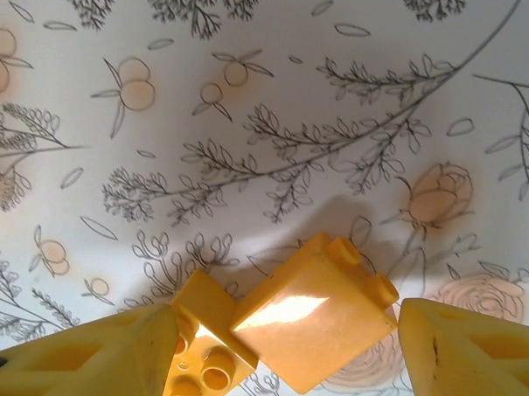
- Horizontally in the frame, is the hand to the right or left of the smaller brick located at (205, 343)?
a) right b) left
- a
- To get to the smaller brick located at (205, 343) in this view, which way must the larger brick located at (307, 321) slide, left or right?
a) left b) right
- a
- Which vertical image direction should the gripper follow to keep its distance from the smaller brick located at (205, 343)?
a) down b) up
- b
